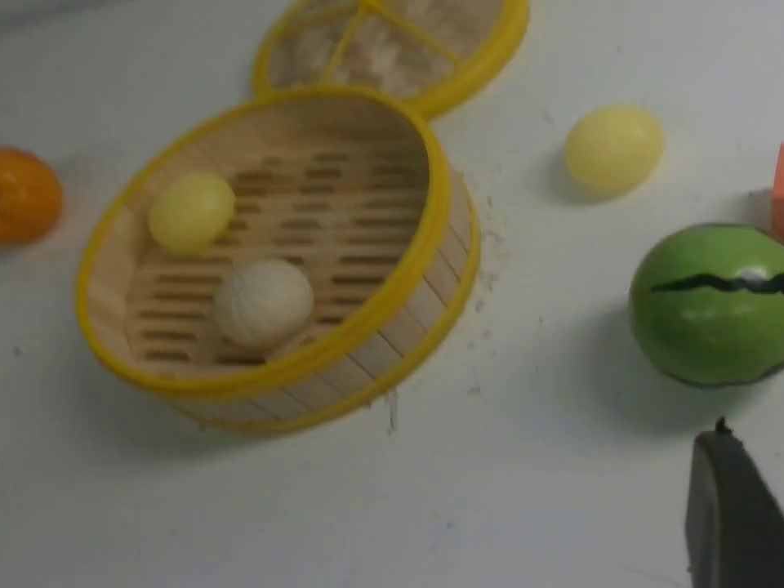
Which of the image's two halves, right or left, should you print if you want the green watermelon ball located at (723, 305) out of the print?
left
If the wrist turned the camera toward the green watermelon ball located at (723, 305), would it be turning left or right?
right
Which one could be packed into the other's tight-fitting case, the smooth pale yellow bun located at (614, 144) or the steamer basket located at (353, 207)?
the smooth pale yellow bun
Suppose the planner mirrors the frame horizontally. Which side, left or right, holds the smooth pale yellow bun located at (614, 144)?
left
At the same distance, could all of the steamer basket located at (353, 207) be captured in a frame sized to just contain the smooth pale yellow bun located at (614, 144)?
no
